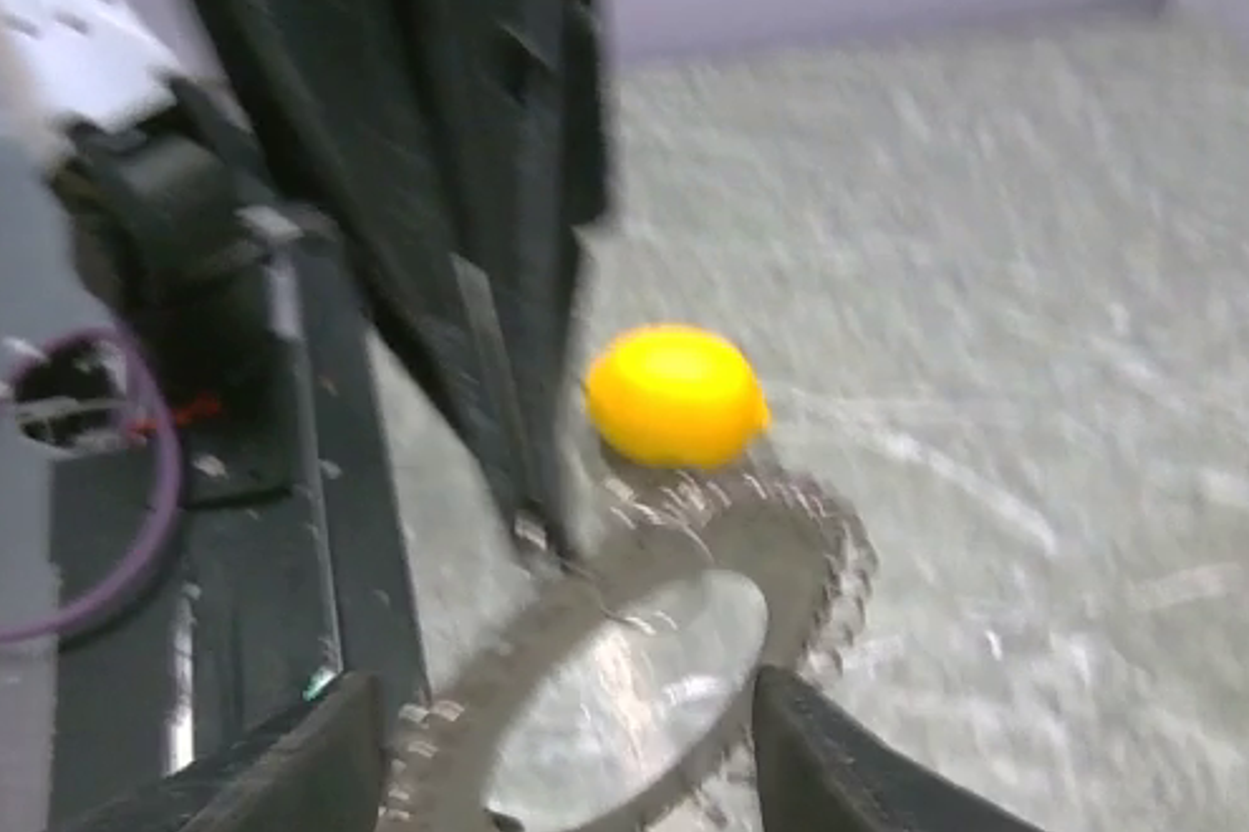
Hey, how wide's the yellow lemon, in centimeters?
8.5

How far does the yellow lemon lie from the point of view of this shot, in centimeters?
46.5

